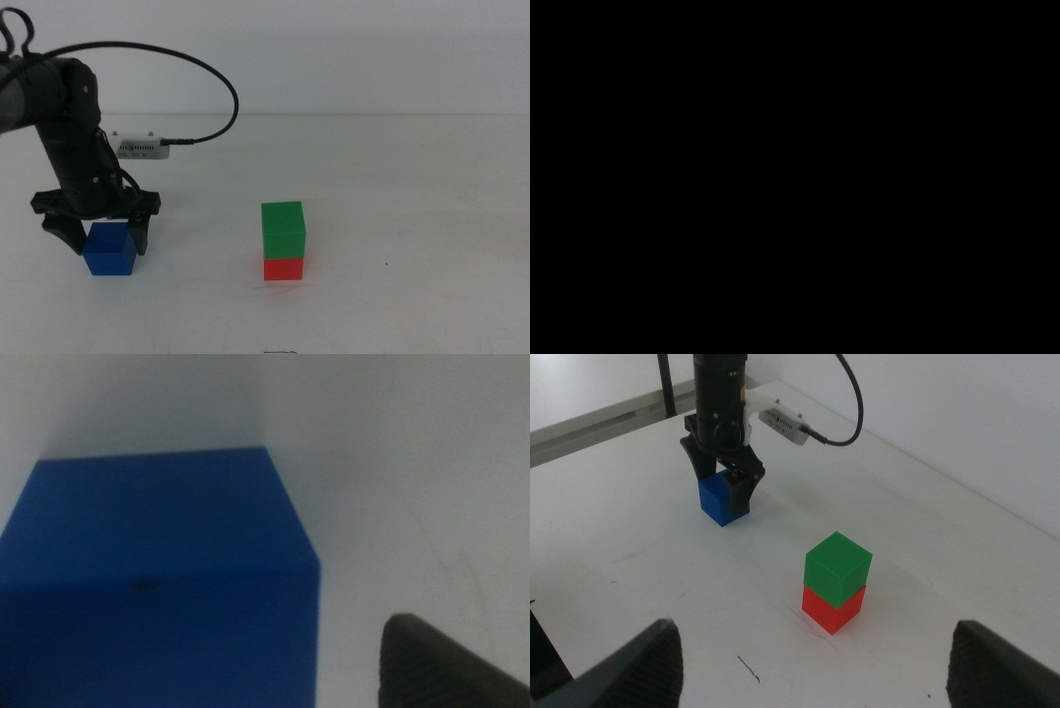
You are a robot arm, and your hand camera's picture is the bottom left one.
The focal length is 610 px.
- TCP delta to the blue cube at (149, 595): 0.8cm to the left, 2.6cm up, 1.7cm back
